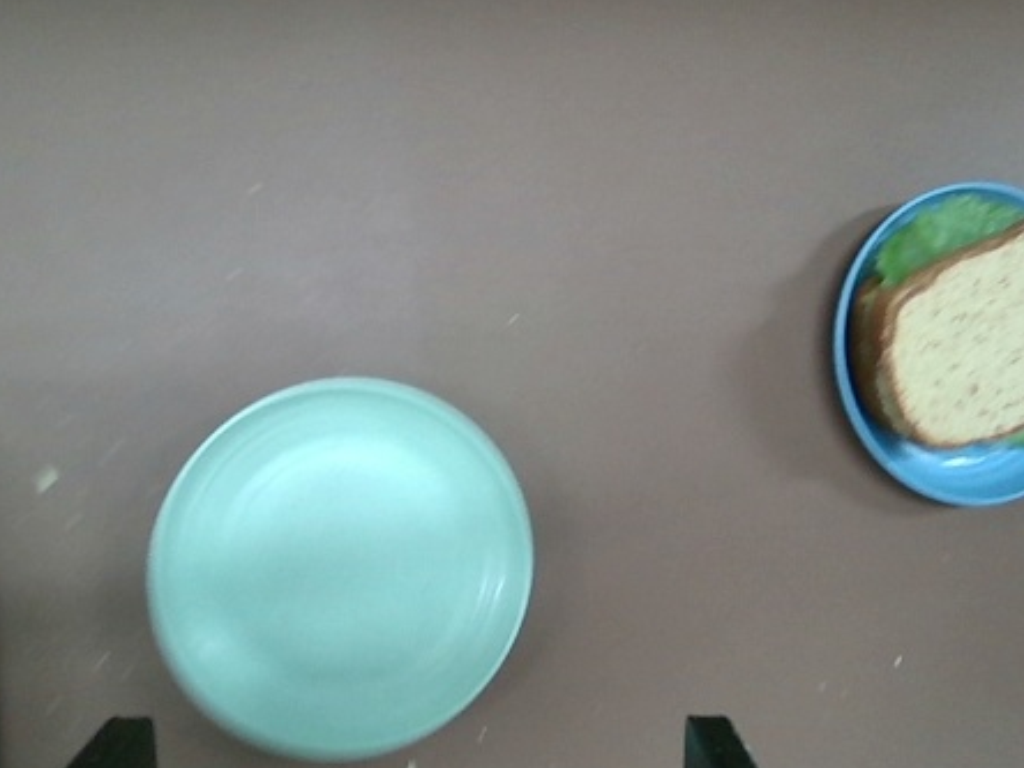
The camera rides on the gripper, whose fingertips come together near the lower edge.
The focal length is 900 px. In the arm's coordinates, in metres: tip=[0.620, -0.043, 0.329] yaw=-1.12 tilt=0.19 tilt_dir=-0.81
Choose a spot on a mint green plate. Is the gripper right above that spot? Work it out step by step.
Mint green plate: pixel (342, 547)
Where the gripper would land: (352, 495)
Gap right in the image ~ -0.007 m
Gap up in the image ~ -0.028 m
Image right, in the arm's axes = (cos(yaw), sin(yaw)) = (cos(-1.12), sin(-1.12)) = (0.436, -0.900)
Image up, in the arm's axes = (-sin(yaw), cos(yaw)) = (0.900, 0.436)
Move = gap right * image right + gap up * image up = -0.007 * (0.436, -0.900) + (-0.028) * (0.900, 0.436) = (-0.028, -0.006) m
Target = tip + move = (0.620, -0.043) + (-0.028, -0.006) = (0.592, -0.049) m
Distance to move = sqrt((-0.028)**2 + (-0.006)**2) = 0.029 m
Lined up (within 0.02 m)? 0.029 >= 0.02, so no
